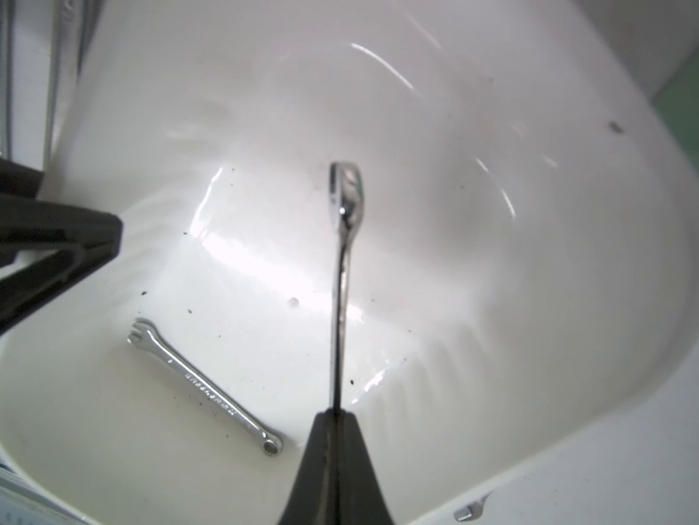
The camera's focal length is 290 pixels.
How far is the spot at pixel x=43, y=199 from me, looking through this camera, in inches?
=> Approx. 2.9 inches
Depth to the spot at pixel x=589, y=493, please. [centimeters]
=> Approx. 20.3 centimeters
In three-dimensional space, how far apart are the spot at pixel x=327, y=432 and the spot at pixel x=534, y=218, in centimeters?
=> Approx. 11.9 centimeters
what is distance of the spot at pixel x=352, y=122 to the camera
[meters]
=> Approx. 0.123 meters
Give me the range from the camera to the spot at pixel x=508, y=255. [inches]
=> Approx. 5.6 inches
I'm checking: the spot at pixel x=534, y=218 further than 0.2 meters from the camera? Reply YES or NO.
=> NO
